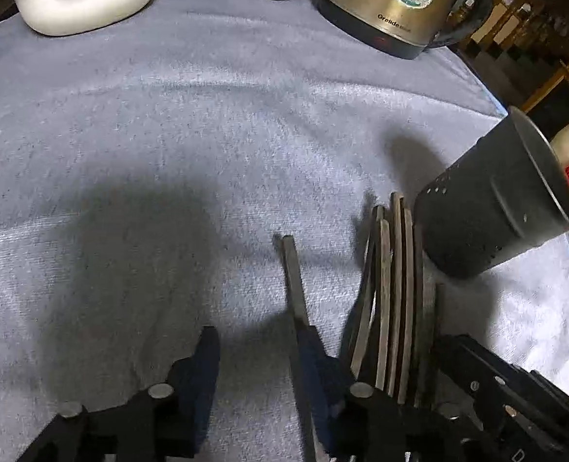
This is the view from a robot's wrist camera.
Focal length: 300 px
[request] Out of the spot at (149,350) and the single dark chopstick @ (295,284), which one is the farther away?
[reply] single dark chopstick @ (295,284)
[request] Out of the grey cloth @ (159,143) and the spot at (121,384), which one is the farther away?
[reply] grey cloth @ (159,143)
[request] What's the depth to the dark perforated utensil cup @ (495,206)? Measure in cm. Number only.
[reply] 13.8
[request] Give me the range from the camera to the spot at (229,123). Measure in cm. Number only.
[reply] 17.9
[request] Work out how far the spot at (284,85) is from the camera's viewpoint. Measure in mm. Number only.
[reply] 212
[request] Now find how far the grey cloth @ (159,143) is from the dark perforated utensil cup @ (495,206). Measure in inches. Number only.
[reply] 7.7
